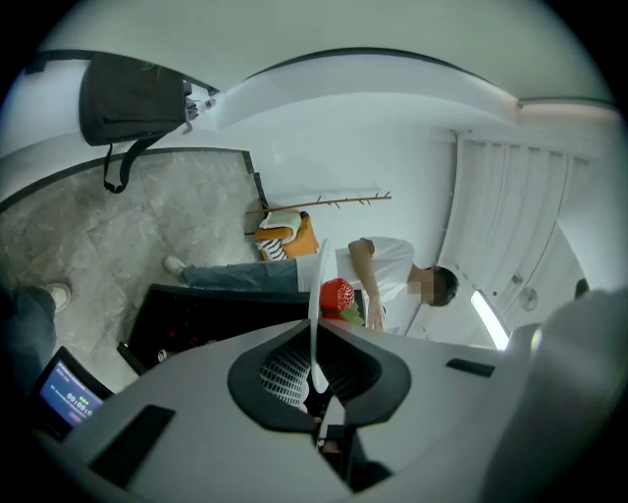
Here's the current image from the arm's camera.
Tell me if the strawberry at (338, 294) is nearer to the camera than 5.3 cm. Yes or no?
no
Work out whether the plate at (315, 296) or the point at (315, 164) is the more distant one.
the point at (315, 164)
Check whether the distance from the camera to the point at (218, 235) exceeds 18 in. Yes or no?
yes
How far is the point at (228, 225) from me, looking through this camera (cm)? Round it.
125 cm
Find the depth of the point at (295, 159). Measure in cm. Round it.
156 cm
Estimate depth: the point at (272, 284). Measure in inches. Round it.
23 in
